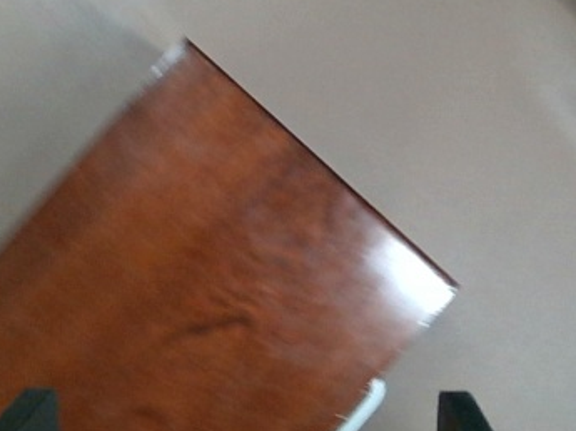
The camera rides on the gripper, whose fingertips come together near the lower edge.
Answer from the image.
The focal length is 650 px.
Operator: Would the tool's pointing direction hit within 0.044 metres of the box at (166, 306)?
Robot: no
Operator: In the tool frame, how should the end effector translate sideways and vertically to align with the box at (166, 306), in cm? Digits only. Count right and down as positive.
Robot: [-7, 5]
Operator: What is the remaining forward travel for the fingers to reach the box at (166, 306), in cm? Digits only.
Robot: 27
